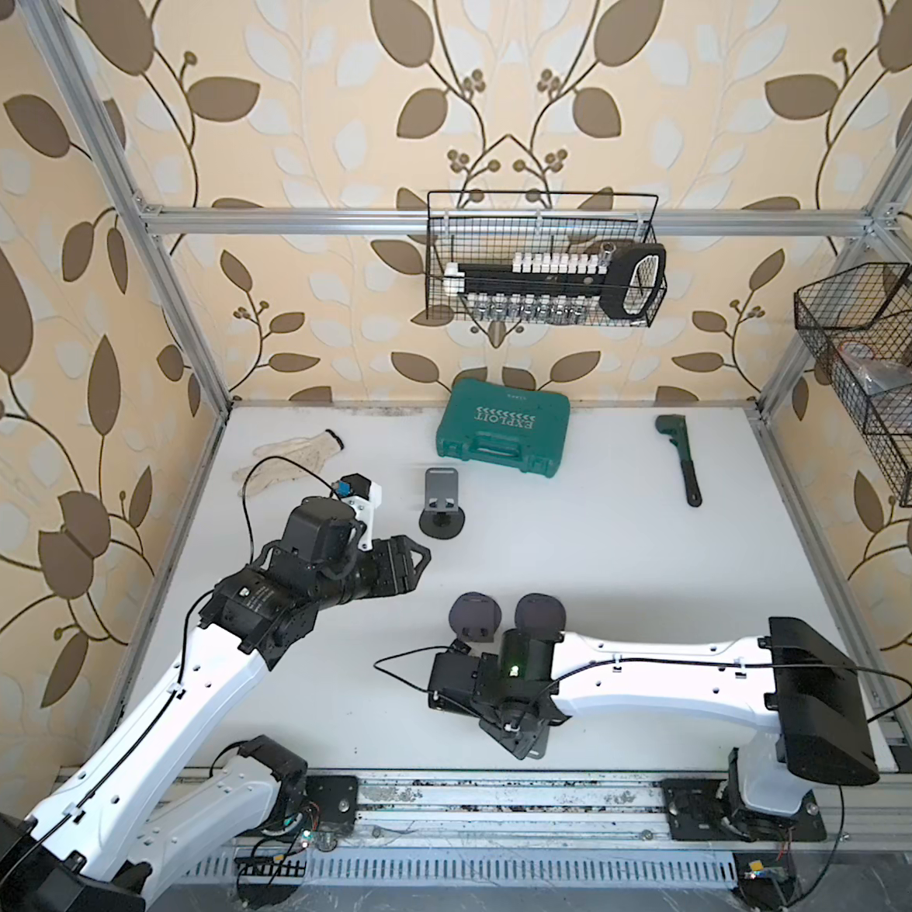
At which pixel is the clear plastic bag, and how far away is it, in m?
(900, 400), 0.715 m
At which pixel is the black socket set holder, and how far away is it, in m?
(553, 286), 0.860 m
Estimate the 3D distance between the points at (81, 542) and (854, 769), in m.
0.93
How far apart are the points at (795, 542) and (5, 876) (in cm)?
111.6
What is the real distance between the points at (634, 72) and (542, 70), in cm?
12.5
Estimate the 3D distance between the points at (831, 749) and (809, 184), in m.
0.85
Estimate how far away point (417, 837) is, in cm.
73.8
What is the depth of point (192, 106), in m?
0.82
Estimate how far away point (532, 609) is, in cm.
92.6
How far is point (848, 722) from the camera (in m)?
0.46
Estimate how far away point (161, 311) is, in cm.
104.7
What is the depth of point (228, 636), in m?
0.49
